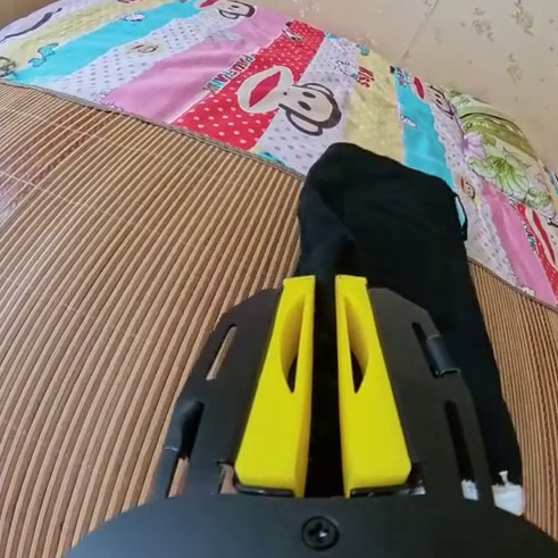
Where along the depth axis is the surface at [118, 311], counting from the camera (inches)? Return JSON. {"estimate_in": 10}
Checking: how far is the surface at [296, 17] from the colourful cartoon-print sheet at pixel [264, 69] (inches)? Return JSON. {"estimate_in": 22}
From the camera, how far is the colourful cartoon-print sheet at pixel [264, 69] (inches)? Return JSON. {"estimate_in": 24}
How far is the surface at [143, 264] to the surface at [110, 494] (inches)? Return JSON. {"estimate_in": 8}
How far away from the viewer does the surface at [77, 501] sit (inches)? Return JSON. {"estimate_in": 7}
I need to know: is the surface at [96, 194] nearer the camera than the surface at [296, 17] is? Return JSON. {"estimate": true}
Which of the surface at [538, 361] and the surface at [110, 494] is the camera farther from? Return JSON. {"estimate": "surface at [538, 361]"}
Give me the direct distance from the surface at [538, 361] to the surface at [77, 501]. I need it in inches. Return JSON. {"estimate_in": 23}
